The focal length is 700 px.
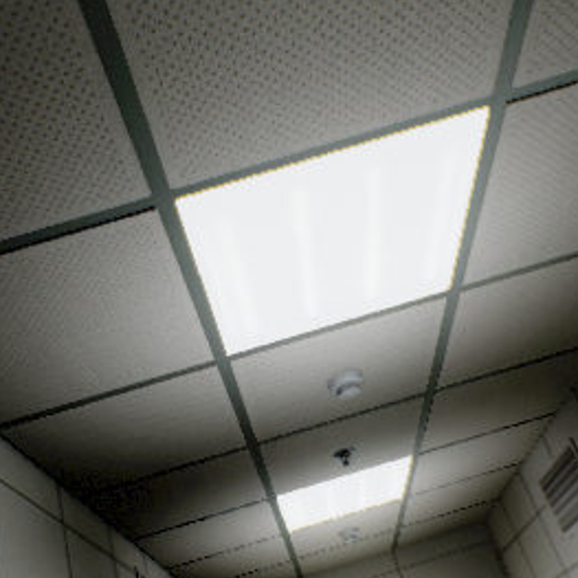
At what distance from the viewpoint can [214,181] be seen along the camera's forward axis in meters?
2.07

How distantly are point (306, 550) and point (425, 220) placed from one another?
14.4ft

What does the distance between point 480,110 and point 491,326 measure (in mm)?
1427

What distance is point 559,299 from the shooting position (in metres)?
3.32

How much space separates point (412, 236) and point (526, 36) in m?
0.77

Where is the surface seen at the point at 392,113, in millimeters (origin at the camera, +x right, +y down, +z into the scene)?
(280, -470, 2049)

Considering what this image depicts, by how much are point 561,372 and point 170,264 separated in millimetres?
2742

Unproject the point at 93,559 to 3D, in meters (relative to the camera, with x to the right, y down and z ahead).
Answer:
(-1.06, 1.46, 3.58)

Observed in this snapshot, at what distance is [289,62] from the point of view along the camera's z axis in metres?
1.81

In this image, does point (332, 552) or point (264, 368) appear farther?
point (332, 552)

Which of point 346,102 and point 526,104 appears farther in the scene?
point 526,104

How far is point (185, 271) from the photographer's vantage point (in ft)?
7.74

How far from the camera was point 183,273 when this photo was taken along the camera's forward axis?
2.36m

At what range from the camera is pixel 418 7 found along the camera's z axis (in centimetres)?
180

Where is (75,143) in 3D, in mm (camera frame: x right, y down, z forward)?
(-537, -350, 1798)

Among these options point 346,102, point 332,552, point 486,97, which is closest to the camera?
point 346,102

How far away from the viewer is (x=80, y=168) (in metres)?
1.86

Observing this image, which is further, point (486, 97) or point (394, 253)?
point (394, 253)

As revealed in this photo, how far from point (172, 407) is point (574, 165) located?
6.07 ft

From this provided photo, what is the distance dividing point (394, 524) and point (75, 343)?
446 centimetres

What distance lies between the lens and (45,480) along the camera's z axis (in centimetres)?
325

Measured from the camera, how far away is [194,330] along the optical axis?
2.64m

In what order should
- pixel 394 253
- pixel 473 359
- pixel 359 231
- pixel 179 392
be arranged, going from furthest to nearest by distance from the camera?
pixel 473 359 → pixel 179 392 → pixel 394 253 → pixel 359 231
